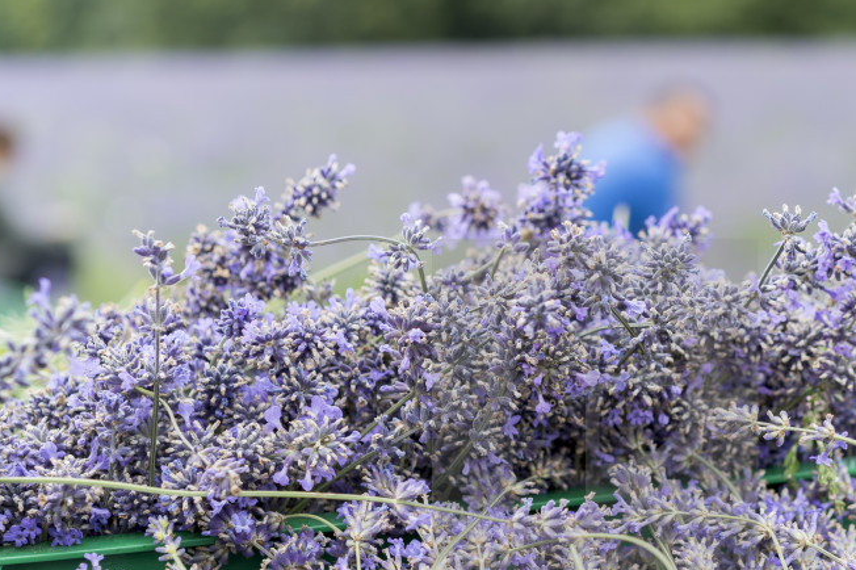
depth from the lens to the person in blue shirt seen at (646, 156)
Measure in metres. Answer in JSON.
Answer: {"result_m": 4.89}
